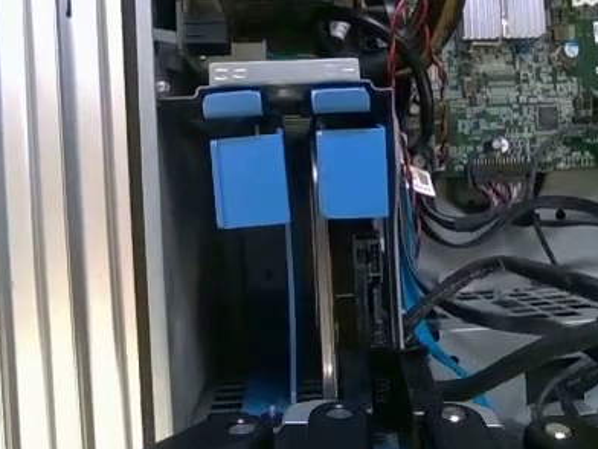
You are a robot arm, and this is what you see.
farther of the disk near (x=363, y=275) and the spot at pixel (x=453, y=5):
the spot at pixel (x=453, y=5)
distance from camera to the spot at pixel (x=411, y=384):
13.2 centimeters
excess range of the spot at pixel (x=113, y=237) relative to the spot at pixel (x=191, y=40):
13.8 centimeters
